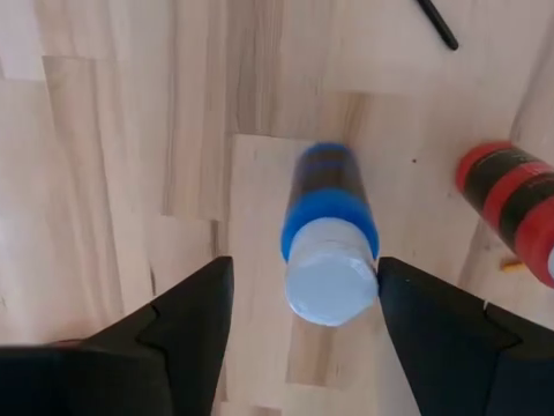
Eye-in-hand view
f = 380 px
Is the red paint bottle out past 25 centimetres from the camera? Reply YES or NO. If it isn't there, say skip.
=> NO.
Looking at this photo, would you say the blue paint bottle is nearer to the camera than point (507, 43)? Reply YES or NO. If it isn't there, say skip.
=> YES.
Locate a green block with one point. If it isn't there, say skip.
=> skip
